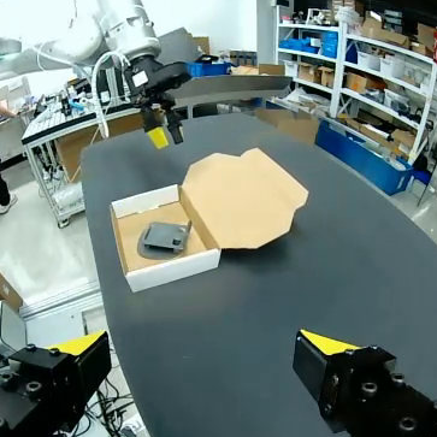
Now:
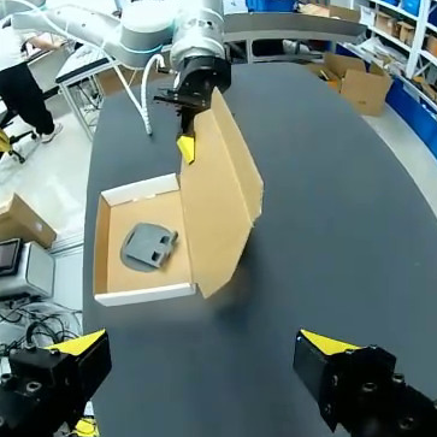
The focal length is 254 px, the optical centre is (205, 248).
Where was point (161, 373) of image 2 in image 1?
[209, 337]
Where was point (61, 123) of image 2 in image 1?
[16, 195]
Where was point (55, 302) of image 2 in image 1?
hidden
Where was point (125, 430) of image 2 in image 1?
[184, 413]
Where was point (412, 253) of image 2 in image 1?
[372, 216]
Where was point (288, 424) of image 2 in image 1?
hidden
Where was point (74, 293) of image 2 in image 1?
hidden
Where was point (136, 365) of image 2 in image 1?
[179, 337]
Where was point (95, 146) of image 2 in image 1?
[86, 180]
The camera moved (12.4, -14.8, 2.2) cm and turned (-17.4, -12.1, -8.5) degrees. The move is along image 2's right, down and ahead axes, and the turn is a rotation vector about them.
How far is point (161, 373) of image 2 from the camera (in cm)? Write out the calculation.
Match in image 1: (209, 337)
Lens distortion: too large to triangulate
Estimated depth ≈ 31.1 cm
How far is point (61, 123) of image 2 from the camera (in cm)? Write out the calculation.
Match in image 1: (16, 195)
Lens distortion: too large to triangulate
Estimated depth ≈ 214.0 cm
